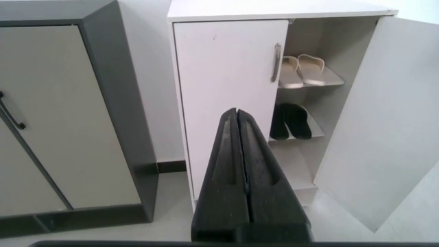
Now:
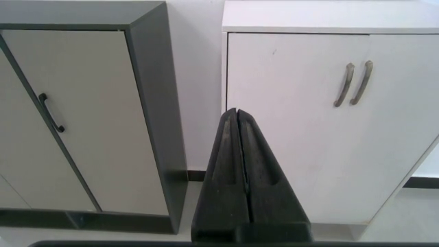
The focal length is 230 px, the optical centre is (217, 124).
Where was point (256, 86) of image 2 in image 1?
[204, 69]
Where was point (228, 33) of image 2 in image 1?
[173, 23]
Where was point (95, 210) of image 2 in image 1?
[65, 208]
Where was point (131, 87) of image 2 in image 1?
[89, 78]
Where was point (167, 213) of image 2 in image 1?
[139, 201]
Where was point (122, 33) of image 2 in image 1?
[76, 27]
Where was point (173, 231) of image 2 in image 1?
[148, 219]
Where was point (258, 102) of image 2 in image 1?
[208, 83]
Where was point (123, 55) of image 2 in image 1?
[79, 48]
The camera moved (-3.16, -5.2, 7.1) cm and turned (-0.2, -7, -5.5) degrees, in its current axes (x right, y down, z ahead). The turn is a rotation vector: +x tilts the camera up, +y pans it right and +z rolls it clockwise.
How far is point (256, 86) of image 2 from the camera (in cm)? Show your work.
Match in image 1: (204, 69)
Lens distortion: small
Corrected for the turn = (204, 69) rotated by (0.2, 7, 5.5) degrees = (237, 68)
Disparity in x = 237 - 256 = -19 px
Pixels from centre = 237 - 217 = 20 px
Depth = (focal length * move right - pixels from centre * move ahead) / disparity = (230 * (-3.16) - 20 * 7.1) / (-19) = (-726.8 - 142) / (-19) = -868.8 / (-19) = 45.7 cm
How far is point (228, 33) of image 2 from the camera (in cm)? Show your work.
Match in image 1: (173, 23)
Lens distortion: small
Corrected for the turn = (173, 23) rotated by (0.2, 7, 5.5) degrees = (211, 21)
Disparity in x = 211 - 228 = -17 px
Pixels from centre = 211 - 217 = -6 px
Depth = (focal length * move right - pixels from centre * move ahead) / disparity = (230 * (-3.16) - (-6) * 7.1) / (-17) = (-726.8 - (-42.6)) / (-17) = -684.2 / (-17) = 40.2 cm
